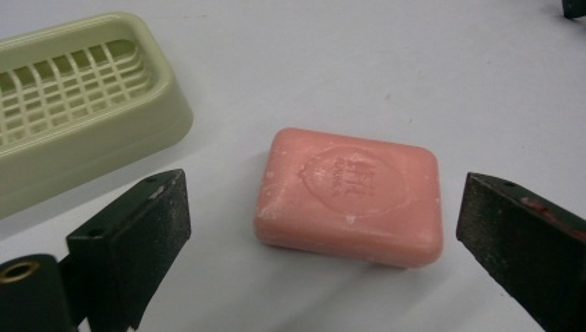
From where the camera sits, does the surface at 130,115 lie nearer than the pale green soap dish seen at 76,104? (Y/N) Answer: Y
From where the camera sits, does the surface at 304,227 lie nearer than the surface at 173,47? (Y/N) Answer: Y
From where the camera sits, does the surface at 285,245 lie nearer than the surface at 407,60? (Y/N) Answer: Y
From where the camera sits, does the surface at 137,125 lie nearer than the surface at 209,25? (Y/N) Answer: Y
